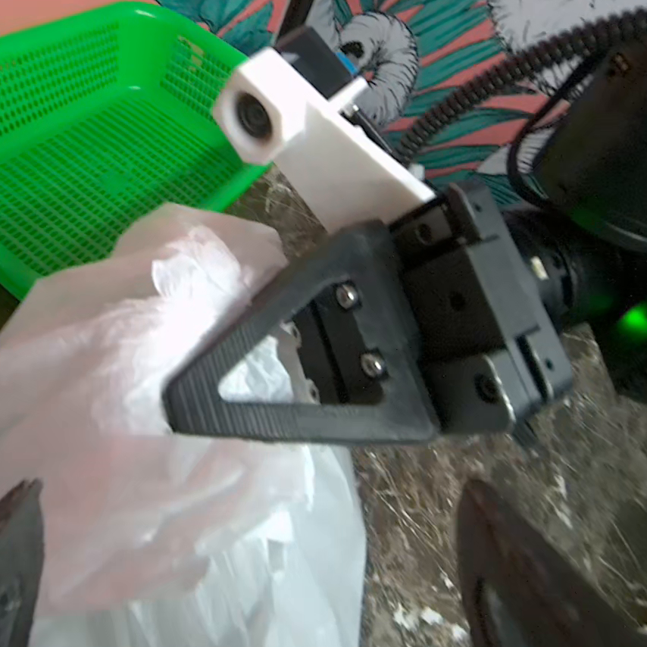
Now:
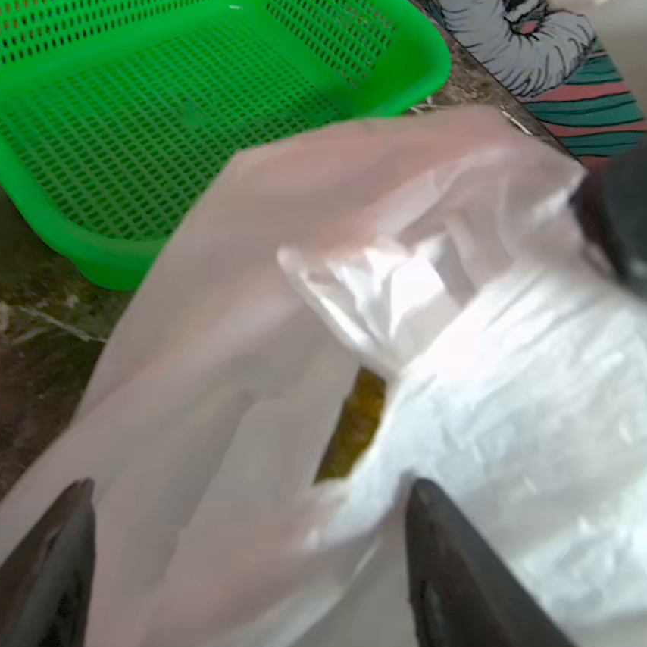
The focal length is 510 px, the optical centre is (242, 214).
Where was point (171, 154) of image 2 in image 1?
[101, 217]
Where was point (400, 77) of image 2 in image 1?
hidden
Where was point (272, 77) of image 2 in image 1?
[173, 142]
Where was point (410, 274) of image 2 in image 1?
moved
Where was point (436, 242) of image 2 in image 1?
moved
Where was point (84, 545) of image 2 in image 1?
on the gripper
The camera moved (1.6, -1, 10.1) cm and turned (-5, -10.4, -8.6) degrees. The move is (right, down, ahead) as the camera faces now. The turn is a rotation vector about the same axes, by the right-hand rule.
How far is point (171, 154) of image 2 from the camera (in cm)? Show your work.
In image 1: (101, 217)
Lens distortion: small
With the camera's turn undone = (101, 217) rotated by (5, 10.4, 8.6) degrees = (201, 159)
Disparity in x = 201 - 171 = 30 px
Pixels from centre = 201 - 242 = -41 px
Depth = (focal length * move right - pixels from centre * move ahead) / disparity = (510 * 1.6 - (-41) * 10.1) / 30 = (816 - (-414.1)) / 30 = 1230.1 / 30 = 41.0 cm
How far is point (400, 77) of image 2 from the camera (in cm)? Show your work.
In image 1: hidden, so can't triangulate
Depth ≈ 45.8 cm
